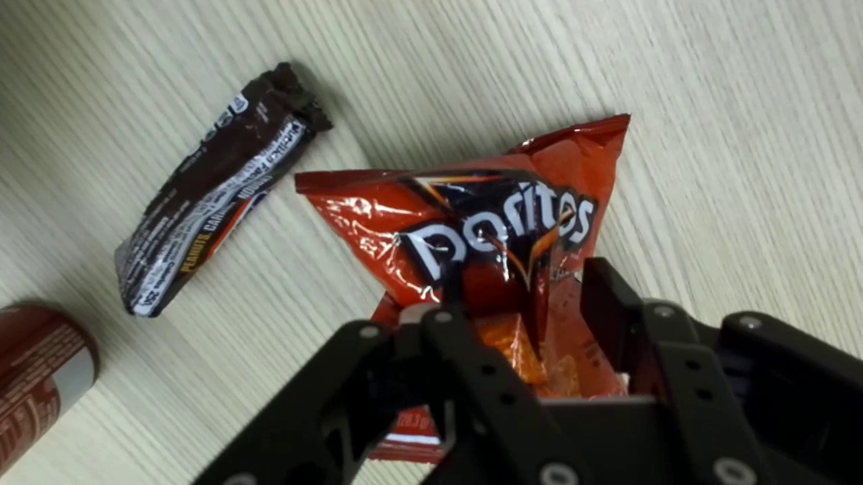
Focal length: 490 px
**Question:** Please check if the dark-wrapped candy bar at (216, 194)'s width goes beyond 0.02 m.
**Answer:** yes

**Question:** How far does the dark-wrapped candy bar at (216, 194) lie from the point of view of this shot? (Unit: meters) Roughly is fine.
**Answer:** 0.20

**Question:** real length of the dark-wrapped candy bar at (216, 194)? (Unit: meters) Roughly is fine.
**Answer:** 0.12

